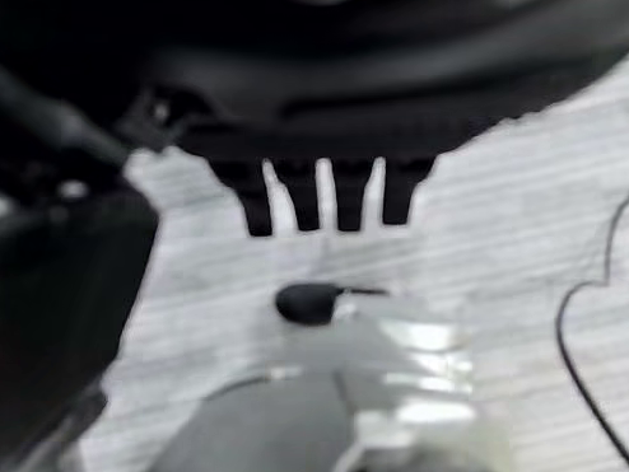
Of pixel [416, 219] and pixel [210, 449], the one in front from the camera's view is pixel [210, 449].
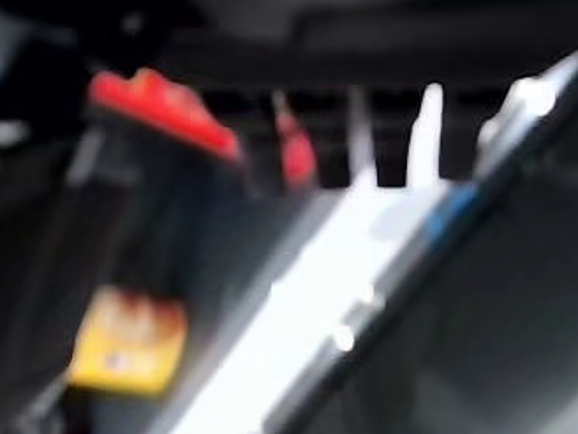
Of pixel [302, 62] and pixel [376, 133], the one in front from the camera's view is pixel [302, 62].
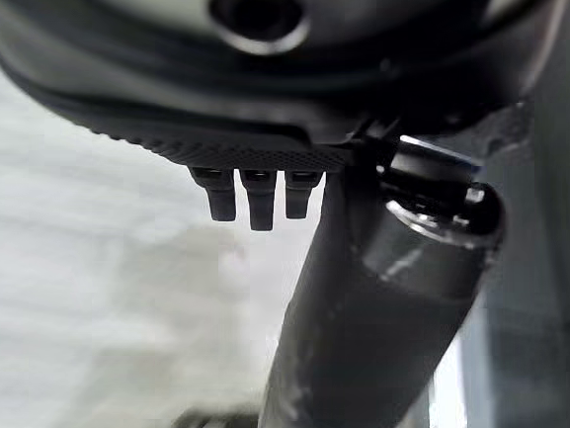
Of pixel [320, 369] and pixel [498, 128], the one in front from the camera's view is pixel [498, 128].
